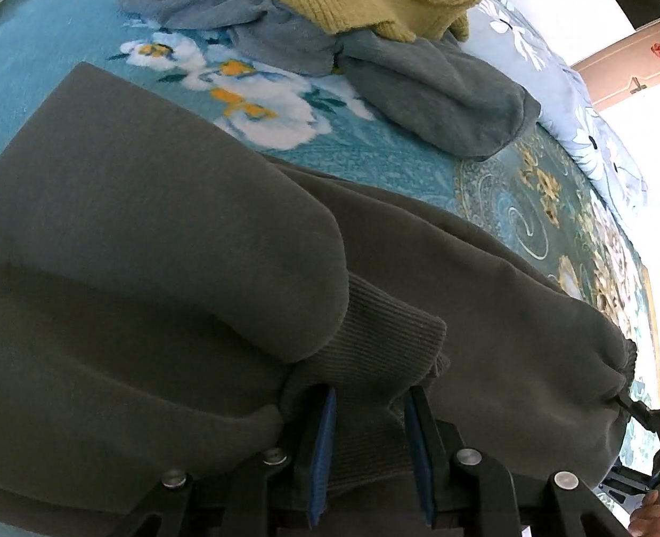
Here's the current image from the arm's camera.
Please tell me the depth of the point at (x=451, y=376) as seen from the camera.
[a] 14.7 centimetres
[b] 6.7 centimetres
a

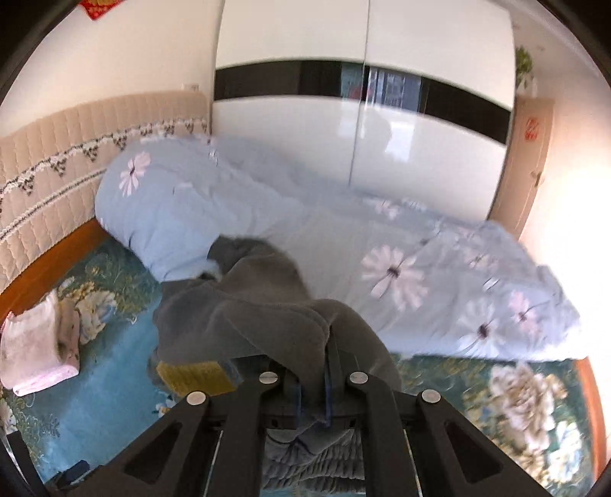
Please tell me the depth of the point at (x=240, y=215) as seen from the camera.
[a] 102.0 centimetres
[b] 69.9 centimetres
b

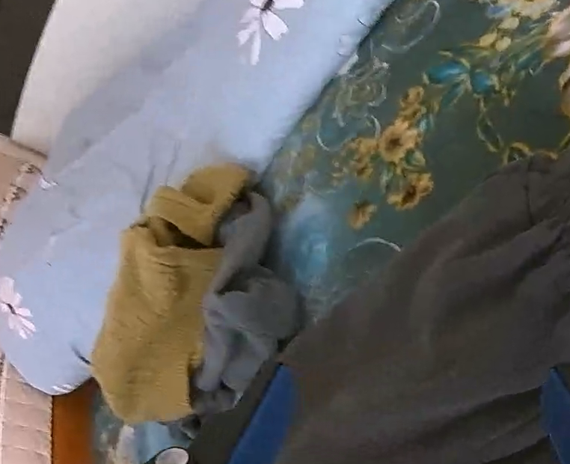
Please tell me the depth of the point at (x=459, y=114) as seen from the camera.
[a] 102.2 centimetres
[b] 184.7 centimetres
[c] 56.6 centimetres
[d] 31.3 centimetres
d

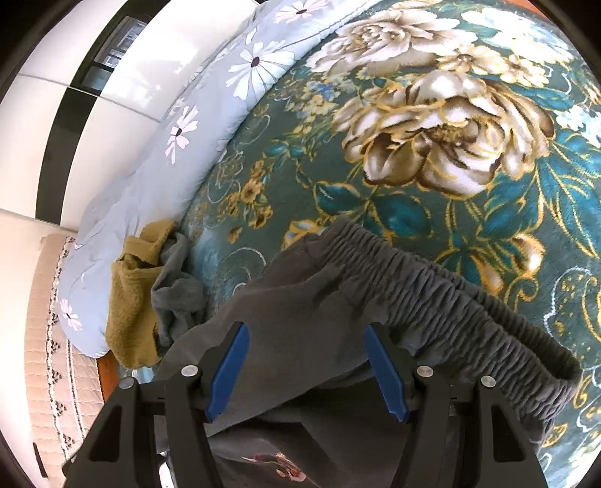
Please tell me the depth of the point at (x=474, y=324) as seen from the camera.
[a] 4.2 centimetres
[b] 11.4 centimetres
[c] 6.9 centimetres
b

